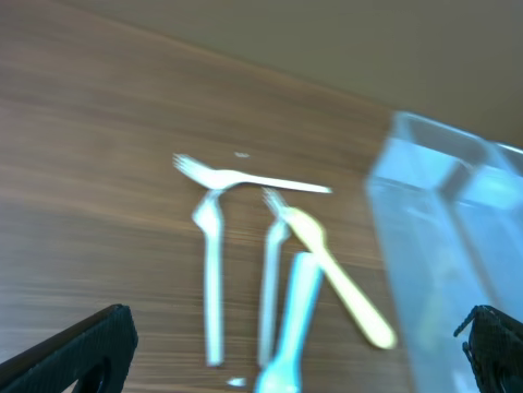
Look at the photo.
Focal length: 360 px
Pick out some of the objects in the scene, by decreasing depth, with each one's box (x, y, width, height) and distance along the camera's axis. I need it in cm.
- white plastic fork: [173, 154, 158, 39], 35.6 cm
- yellow plastic spoon: [265, 188, 132, 161], 34.6 cm
- white plastic fork: [257, 215, 33, 153], 33.5 cm
- white plastic fork: [193, 190, 31, 177], 31.9 cm
- light blue plastic fork: [255, 252, 68, 141], 24.1 cm

